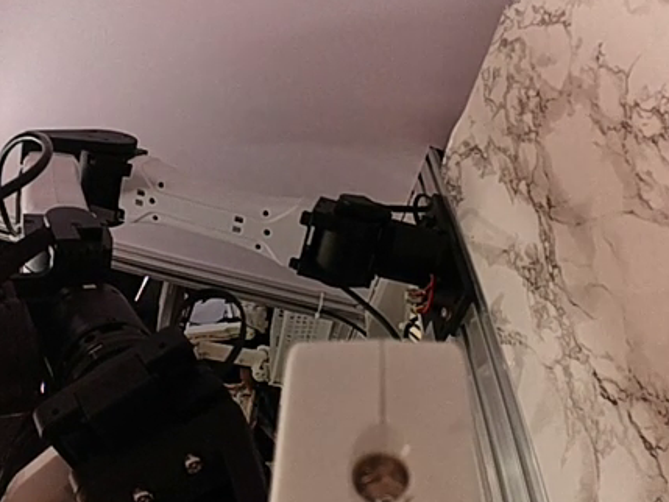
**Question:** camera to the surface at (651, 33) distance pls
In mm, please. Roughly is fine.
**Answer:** 275 mm

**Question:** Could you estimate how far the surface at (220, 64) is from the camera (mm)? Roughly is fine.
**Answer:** 647 mm

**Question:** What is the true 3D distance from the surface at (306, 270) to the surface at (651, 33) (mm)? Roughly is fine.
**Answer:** 360 mm

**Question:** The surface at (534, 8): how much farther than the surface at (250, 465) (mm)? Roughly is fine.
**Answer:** 299 mm

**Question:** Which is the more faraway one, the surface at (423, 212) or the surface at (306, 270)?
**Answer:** the surface at (423, 212)

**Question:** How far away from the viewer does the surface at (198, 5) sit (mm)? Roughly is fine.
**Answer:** 602 mm

